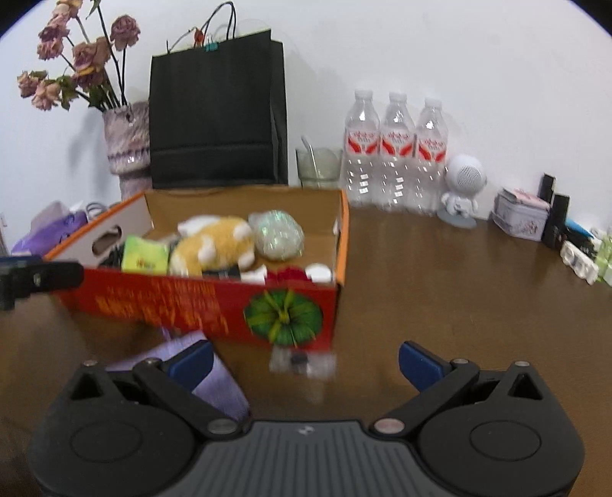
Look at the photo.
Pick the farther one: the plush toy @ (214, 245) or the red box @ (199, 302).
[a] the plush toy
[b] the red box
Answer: [a] the plush toy
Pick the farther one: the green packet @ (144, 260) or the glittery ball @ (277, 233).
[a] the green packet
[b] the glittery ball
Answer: [b] the glittery ball
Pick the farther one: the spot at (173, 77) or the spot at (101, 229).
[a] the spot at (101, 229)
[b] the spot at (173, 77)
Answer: [b] the spot at (173, 77)
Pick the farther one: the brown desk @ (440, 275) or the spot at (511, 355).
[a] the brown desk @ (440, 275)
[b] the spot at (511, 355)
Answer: [a] the brown desk @ (440, 275)
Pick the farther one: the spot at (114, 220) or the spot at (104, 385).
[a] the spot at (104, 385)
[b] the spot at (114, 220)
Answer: [b] the spot at (114, 220)
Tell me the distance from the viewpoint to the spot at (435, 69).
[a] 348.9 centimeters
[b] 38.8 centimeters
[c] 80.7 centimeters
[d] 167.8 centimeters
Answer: [b] 38.8 centimeters
